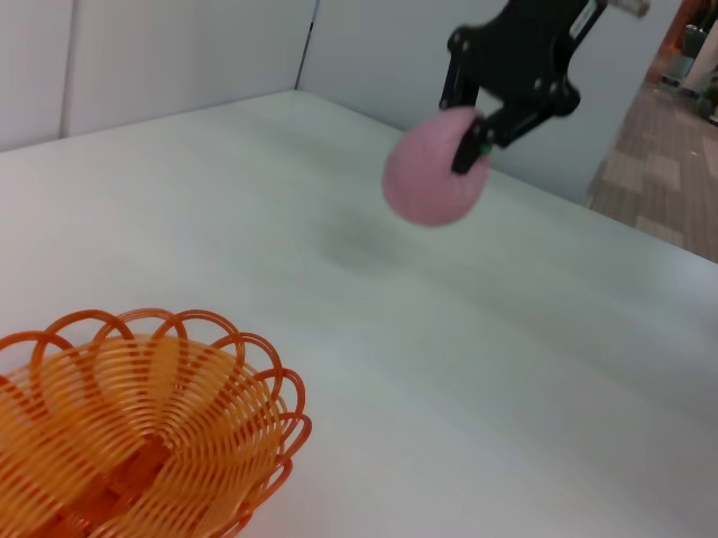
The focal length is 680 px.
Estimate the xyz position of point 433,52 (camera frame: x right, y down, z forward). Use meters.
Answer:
(0.095, -0.255, 0.793)

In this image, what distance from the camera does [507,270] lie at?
566 millimetres

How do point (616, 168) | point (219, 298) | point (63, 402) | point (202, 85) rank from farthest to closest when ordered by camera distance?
point (616, 168) → point (202, 85) → point (219, 298) → point (63, 402)

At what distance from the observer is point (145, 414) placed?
0.971 ft

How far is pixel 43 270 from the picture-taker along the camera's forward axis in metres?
0.386

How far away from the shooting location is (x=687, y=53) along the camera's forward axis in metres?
4.934

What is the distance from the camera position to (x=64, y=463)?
267 mm

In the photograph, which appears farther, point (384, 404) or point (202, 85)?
point (202, 85)

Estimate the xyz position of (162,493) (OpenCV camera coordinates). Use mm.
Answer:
(-75, 87, 271)

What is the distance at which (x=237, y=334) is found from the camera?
1.029ft

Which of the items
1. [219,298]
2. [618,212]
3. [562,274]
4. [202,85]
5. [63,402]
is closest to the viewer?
[63,402]

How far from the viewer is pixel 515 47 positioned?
0.365m

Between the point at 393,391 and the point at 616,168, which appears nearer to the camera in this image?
the point at 393,391

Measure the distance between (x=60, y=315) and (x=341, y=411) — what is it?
154mm

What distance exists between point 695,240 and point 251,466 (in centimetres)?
261.0

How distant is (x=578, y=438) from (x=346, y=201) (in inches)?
11.44

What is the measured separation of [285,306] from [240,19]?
0.386m

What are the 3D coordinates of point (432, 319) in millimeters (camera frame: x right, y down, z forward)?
(55, 32, 462)

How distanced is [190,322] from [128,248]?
8.2 cm

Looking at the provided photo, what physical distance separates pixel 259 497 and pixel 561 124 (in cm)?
63.9

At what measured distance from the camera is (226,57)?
0.692 meters

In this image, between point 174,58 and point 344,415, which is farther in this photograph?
point 174,58

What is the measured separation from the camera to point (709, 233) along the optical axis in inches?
104.35
